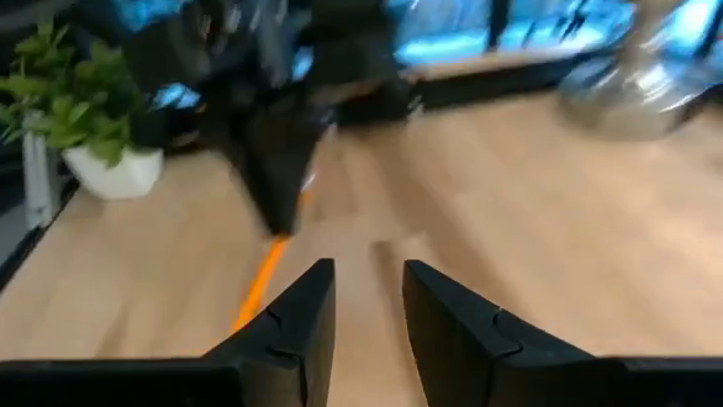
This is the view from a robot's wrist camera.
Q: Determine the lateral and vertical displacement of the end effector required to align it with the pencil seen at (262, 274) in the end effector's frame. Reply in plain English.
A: Shift 6.9cm to the left and 10.5cm down.
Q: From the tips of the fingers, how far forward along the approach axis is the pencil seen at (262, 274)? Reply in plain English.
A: 18.3cm along the approach axis.
